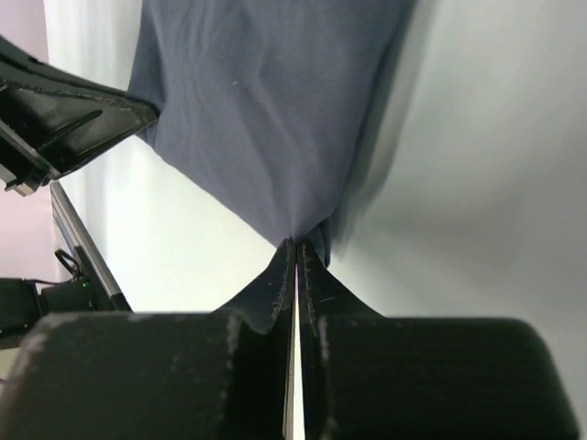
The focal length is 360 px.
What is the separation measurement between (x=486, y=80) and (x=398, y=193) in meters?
0.048

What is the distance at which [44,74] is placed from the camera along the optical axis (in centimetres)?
22.2

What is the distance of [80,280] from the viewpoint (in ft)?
1.708

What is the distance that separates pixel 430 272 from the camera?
132 millimetres

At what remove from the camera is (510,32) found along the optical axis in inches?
3.91

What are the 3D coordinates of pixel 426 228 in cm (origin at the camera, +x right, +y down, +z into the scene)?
(4.7, 0.0, 13.0)

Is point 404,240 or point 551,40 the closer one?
point 551,40

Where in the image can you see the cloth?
[266,111]

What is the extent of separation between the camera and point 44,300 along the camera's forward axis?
48.1cm

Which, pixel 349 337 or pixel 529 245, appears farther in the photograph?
pixel 529 245

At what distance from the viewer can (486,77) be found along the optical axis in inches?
4.17

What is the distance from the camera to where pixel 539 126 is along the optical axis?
98 mm

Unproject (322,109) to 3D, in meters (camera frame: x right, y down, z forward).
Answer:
(0.010, -0.054, 0.157)

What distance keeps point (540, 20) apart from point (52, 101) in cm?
26.5

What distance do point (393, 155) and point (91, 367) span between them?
0.398 feet

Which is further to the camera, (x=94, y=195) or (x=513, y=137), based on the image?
(x=94, y=195)

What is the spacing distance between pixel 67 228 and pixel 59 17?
32.5 cm

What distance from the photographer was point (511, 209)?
4.25 inches
